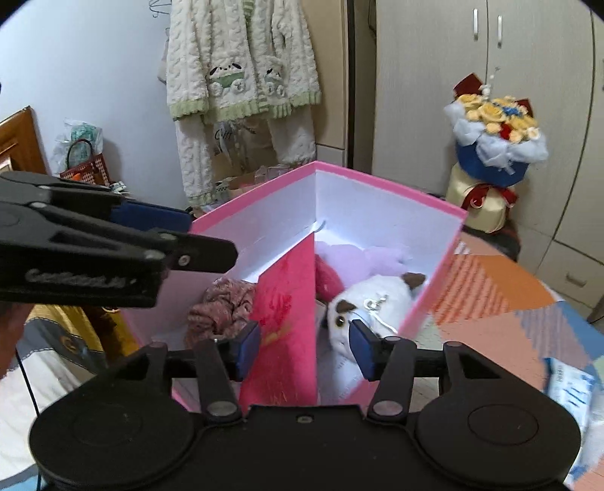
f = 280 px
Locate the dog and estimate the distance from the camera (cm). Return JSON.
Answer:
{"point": [374, 298], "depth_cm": 22.3}
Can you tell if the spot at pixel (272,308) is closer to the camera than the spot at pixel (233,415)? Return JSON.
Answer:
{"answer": false}
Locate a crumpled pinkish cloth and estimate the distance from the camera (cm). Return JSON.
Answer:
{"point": [223, 306], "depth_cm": 26.8}
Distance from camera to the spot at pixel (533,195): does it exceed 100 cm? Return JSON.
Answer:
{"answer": false}
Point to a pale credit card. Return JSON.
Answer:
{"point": null}
